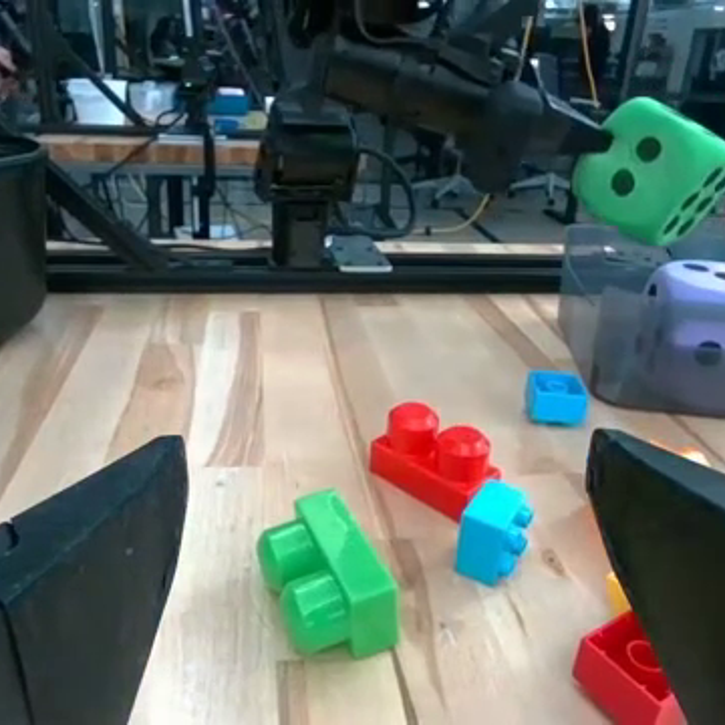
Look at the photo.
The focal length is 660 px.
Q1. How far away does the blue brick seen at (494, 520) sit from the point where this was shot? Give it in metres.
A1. Roughly 0.278 m from the viewpoint.

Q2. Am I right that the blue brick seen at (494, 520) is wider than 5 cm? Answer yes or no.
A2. No.

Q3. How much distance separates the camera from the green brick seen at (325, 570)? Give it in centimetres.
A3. That's 25.4 cm.

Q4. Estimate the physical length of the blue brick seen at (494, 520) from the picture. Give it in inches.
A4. I'd put the blue brick seen at (494, 520) at 1.7 in.

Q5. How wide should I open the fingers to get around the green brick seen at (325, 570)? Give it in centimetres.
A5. Close to 4.1 cm.

